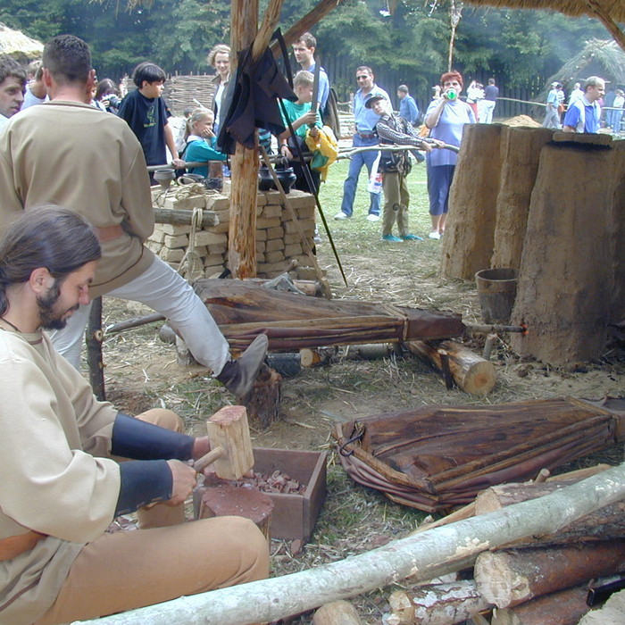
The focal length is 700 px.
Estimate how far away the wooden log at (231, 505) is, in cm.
238.1
